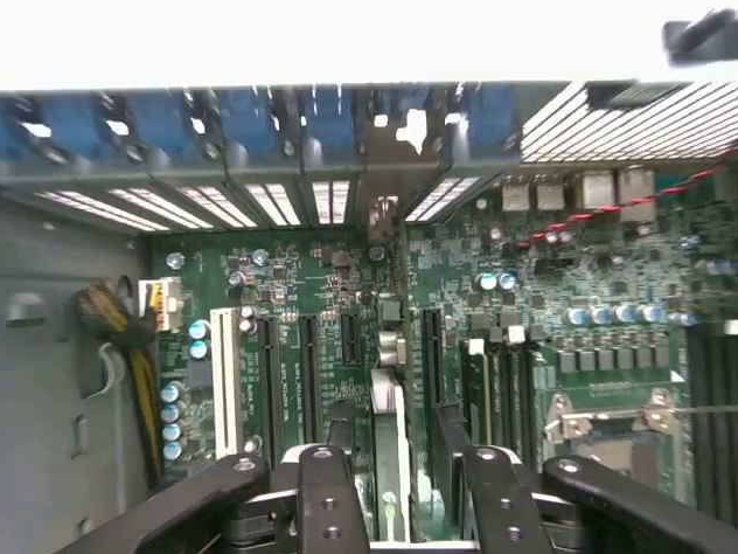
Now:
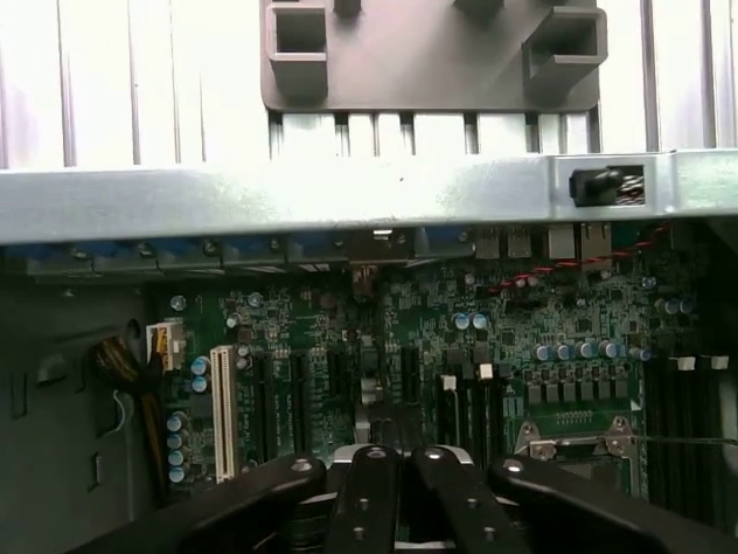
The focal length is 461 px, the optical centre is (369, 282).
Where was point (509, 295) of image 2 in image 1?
[538, 253]
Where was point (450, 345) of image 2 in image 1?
[474, 309]
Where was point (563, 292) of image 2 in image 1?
[597, 251]
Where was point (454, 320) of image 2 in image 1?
[479, 280]
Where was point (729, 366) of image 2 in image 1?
out of view
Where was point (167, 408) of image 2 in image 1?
[162, 377]
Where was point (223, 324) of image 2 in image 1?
[225, 284]
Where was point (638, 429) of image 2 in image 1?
[680, 402]
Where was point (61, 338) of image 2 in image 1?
[38, 275]
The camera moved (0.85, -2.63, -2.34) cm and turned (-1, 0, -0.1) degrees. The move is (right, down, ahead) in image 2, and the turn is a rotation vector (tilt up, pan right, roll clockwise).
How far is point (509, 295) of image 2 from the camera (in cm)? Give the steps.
Match in image 1: (538, 253)
Lens distortion: small
Corrected for the turn = (538, 253) rotated by (1, 0, 0.1) degrees = (538, 245)
Disparity in y = 245 − 295 = -50 px
Pixels from centre = 245 − 282 = -37 px
Depth = (focal length × move down − pixels from centre × move ahead) / disparity = (461 × (-2.63) − (-37) × (-2.34)) / (-50) = (-1212.43 − 86.58) / (-50) = -1299.01 / (-50) = 26.0 cm
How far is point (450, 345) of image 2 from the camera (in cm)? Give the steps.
Match in image 1: (474, 309)
Lens distortion: small
Corrected for the turn = (474, 309) rotated by (1, 0, 0.1) degrees = (474, 301)
Disparity in y = 301 − 345 = -44 px
Pixels from centre = 301 − 282 = 19 px
Depth = (focal length × move down − pixels from centre × move ahead) / disparity = (461 × (-2.63) − 19 × (-2.34)) / (-44) = (-1212.43 − (-44.46)) / (-44) = -1167.97 / (-44) = 26.5 cm
